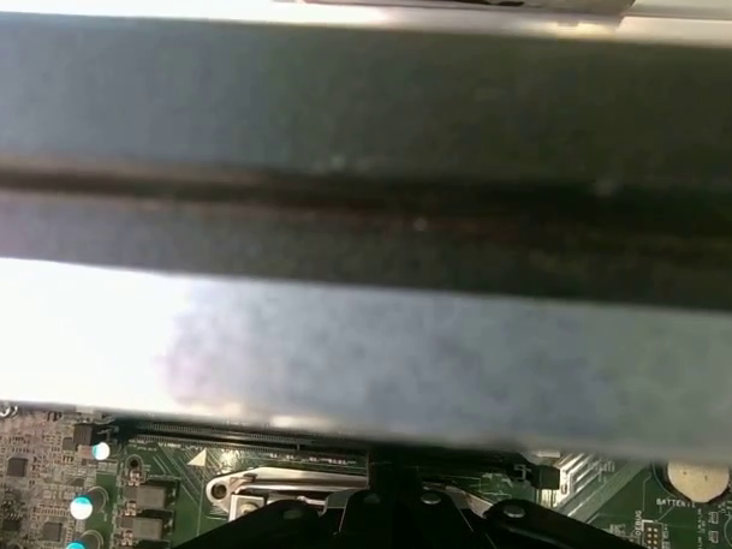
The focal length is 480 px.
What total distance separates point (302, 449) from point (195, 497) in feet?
0.14

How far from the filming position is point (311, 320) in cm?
7.0

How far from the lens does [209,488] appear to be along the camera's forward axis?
165 millimetres

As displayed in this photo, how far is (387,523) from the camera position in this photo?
9.2cm

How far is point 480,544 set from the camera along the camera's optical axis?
8.6cm

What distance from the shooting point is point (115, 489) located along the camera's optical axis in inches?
6.60

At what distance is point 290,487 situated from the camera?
160mm

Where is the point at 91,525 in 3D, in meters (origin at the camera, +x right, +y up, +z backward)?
(-0.098, -0.090, -0.166)

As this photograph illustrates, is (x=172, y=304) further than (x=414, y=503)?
No

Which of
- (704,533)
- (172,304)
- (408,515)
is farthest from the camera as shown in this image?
(704,533)

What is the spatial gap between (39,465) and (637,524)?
214 mm

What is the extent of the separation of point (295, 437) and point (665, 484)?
0.13m

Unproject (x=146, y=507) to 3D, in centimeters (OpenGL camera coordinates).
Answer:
(-7.7, -8.2, -16.3)

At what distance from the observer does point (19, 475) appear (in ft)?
0.55

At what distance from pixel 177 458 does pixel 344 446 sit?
0.198 feet

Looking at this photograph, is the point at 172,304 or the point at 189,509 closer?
the point at 172,304

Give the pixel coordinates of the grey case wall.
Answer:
(366, 231)

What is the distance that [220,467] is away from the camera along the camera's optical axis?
167 mm
